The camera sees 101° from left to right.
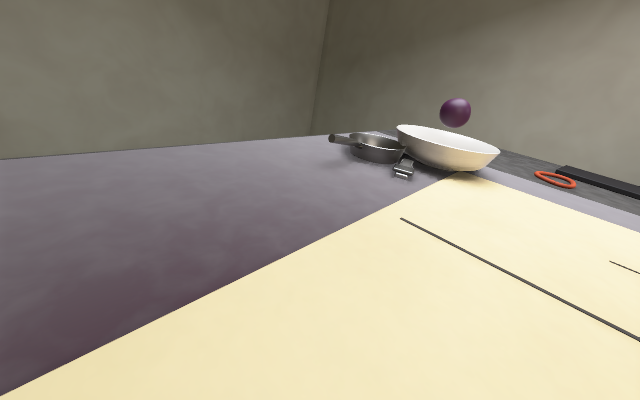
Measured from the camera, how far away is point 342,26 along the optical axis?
3.323 meters

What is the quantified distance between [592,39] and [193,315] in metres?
3.051

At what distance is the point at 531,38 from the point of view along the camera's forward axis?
2188 millimetres

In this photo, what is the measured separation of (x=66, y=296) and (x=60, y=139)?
265.6 cm

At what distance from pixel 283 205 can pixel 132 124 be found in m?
2.625

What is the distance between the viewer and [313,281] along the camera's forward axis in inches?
11.76

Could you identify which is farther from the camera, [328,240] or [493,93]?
[493,93]

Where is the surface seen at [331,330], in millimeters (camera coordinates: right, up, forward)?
(11, -122, 246)

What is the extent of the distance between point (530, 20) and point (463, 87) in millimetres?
648

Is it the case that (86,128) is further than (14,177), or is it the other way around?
(86,128)

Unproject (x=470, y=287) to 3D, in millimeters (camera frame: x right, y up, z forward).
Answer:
(192, -112, 336)

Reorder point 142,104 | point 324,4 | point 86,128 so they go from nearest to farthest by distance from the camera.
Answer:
point 86,128 < point 142,104 < point 324,4

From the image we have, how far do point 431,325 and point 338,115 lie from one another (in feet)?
11.954

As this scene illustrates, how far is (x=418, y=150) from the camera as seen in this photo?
0.781m

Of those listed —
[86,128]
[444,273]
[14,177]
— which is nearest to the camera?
[444,273]

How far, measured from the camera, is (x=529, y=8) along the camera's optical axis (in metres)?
2.156

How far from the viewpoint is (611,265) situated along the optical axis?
0.452m

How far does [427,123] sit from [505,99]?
0.715m

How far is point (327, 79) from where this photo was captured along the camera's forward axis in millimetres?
3658

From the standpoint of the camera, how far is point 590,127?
2.075 metres

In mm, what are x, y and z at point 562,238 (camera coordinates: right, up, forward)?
(475, -75, 516)

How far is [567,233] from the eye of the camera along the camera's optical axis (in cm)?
54.2

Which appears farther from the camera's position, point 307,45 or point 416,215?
point 307,45
